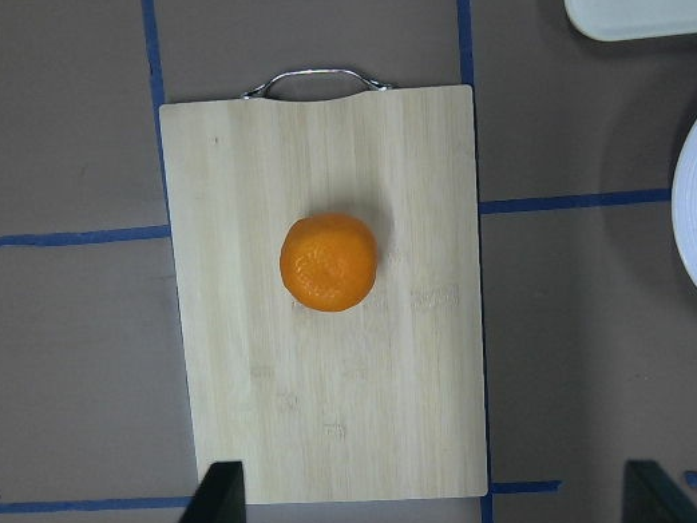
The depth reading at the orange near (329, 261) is 0.425 metres.
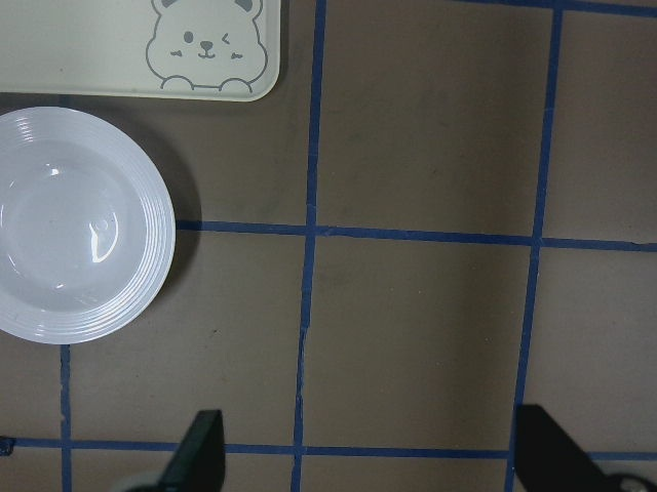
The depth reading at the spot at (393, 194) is 0.489 metres.
